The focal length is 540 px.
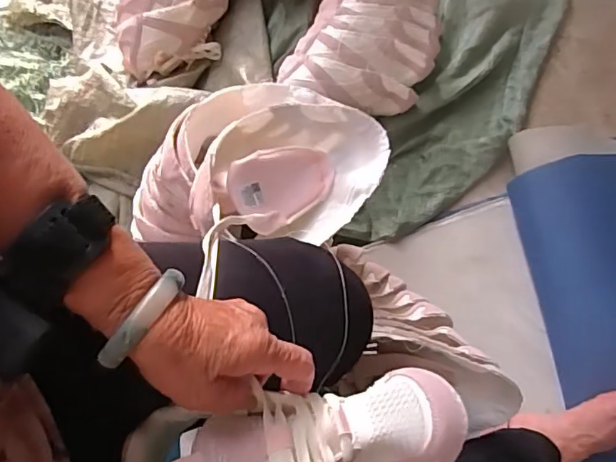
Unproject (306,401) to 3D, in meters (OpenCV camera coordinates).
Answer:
(-0.001, 0.111, 0.354)

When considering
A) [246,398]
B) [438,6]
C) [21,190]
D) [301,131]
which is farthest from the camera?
[438,6]

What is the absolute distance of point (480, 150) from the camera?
85.0 centimetres

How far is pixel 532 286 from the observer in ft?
2.522

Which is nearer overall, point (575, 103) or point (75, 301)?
point (75, 301)

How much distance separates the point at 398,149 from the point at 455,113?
115 millimetres

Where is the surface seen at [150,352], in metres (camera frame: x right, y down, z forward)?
(-0.086, 0.066, 0.294)

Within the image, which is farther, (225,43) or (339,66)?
(225,43)

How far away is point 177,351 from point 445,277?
21.73 inches

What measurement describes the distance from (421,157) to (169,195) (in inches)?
15.95

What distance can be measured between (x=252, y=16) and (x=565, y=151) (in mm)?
559

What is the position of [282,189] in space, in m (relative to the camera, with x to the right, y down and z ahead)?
(-0.027, -0.045, 0.578)

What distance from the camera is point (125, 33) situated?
848 mm

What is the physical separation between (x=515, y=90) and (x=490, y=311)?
15.21 inches

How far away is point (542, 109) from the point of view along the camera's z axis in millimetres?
899

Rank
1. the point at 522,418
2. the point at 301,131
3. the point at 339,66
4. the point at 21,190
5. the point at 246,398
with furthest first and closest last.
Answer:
the point at 339,66 > the point at 522,418 > the point at 301,131 > the point at 246,398 > the point at 21,190

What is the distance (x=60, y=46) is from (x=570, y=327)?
0.929 m

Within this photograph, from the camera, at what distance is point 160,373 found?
301 millimetres

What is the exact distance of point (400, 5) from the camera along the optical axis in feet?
2.793

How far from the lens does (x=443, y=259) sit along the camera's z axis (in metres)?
0.793

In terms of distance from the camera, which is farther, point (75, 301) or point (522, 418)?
point (522, 418)

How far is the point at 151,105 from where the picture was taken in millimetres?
774

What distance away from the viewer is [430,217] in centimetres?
81.6
